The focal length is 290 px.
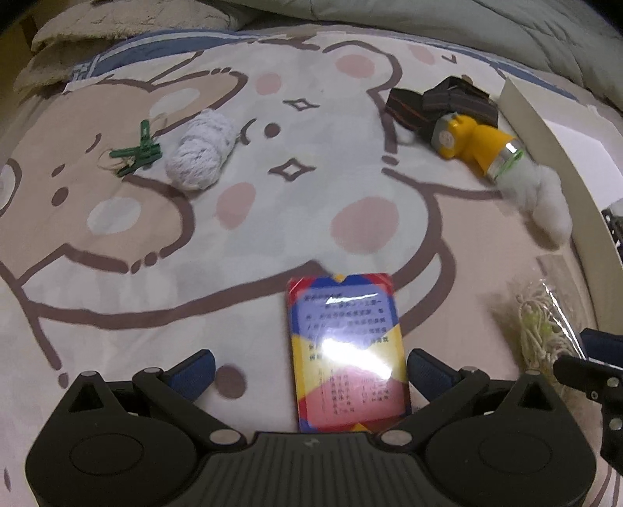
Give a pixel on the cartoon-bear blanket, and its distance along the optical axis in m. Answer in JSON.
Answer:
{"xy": [128, 218], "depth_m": 0.200}

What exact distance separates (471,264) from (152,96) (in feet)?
1.268

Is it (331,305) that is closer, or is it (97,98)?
(331,305)

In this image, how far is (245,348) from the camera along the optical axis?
0.530 ft

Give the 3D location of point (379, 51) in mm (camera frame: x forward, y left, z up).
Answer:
(265, -85, 287)

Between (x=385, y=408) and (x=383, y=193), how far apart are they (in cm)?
14.5

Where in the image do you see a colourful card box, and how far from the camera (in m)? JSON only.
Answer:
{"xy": [346, 351], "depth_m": 0.142}

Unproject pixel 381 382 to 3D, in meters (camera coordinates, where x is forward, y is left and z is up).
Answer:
(0.134, -0.035, -0.048)

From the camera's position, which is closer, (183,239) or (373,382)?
(373,382)

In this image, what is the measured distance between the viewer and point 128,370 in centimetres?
15.5

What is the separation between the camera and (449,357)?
6.18 inches

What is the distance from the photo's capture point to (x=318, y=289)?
15.4cm

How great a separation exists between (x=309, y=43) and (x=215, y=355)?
0.372 meters

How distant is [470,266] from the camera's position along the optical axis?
17.8 centimetres

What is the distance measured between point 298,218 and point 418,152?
129 mm

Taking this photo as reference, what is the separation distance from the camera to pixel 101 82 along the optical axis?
10.69 inches

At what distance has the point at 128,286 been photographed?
17.6 cm

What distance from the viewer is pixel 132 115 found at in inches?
10.04
